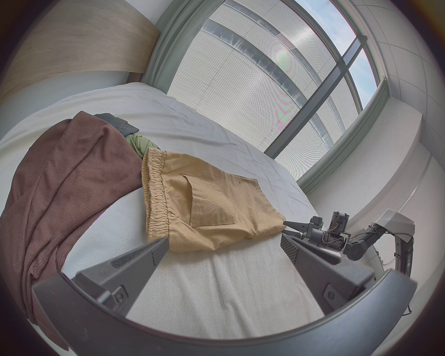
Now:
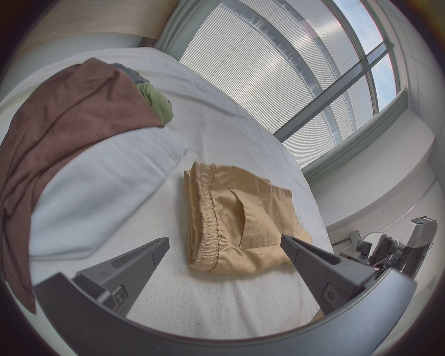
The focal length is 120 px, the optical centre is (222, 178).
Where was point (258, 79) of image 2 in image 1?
[244, 98]
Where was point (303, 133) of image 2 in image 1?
[295, 143]
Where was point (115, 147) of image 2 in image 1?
[118, 213]
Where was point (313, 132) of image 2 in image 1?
[304, 141]
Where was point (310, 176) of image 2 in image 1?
[309, 183]
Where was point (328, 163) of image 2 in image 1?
[324, 167]
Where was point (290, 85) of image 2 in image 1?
[275, 100]
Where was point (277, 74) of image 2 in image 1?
[261, 92]
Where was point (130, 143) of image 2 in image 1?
[130, 206]
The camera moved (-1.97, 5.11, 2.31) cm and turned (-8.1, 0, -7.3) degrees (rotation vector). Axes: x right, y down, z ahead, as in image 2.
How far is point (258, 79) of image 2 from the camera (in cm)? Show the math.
Match in image 1: (244, 98)
Lens distortion: too large to triangulate
Estimated depth ≈ 91.0 cm
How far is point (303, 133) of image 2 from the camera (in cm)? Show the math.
Match in image 1: (295, 143)
Lens distortion: too large to triangulate
Estimated depth ≈ 127.0 cm
